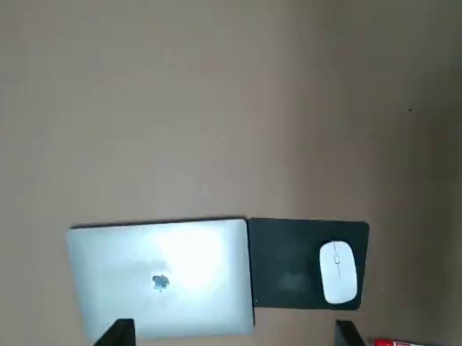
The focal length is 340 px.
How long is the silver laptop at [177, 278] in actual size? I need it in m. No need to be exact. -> around 0.30 m
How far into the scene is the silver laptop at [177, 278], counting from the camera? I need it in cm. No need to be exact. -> around 58 cm
